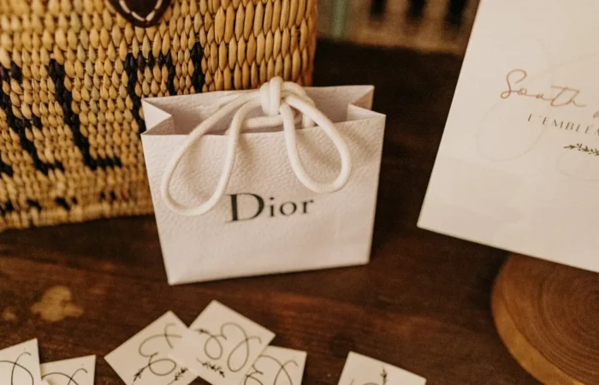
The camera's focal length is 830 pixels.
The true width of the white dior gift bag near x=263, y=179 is 5.5 in.
